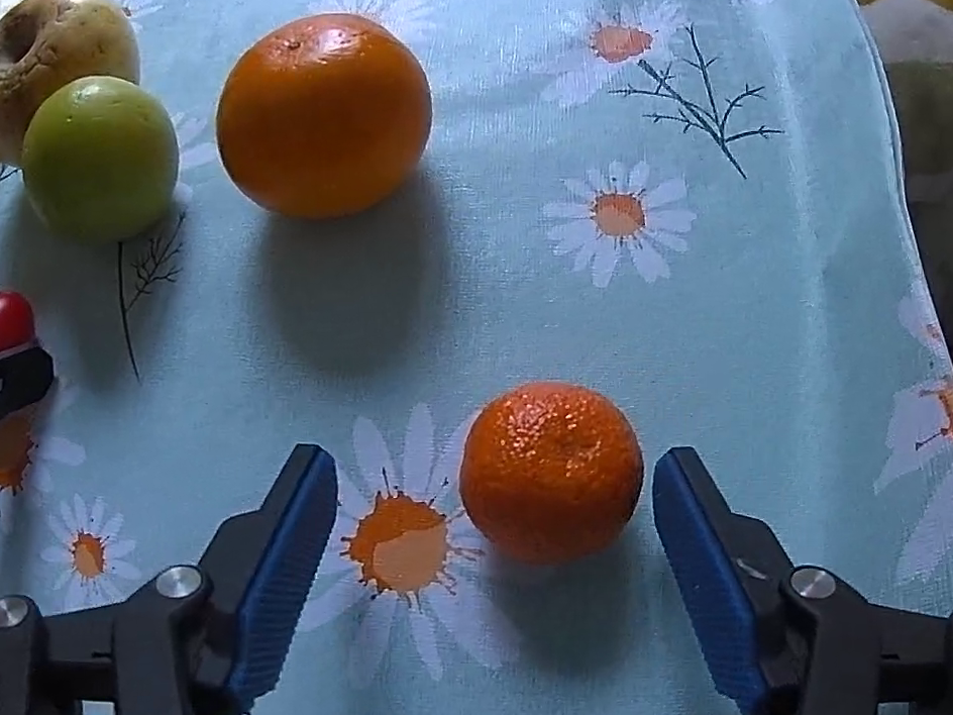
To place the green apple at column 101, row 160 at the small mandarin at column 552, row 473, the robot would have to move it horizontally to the right in the image.
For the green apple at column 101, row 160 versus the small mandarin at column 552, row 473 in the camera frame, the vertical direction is up.
